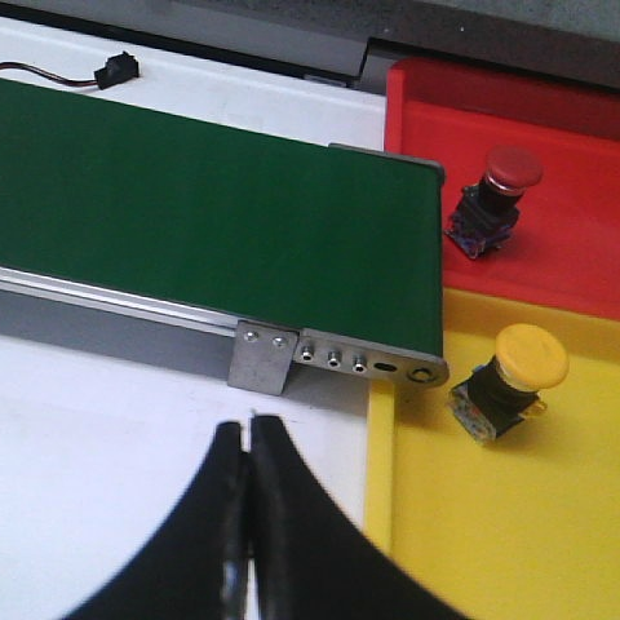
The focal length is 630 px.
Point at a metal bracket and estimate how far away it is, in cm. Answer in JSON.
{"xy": [264, 348], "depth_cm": 34.8}
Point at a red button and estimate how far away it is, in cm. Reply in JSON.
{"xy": [513, 167], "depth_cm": 41.5}
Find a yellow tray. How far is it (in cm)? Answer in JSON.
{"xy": [536, 523], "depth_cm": 35.5}
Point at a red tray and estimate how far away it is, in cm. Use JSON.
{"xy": [581, 252], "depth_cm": 48.2}
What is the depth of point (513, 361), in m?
0.33
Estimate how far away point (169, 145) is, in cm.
40.7
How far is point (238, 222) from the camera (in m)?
0.38
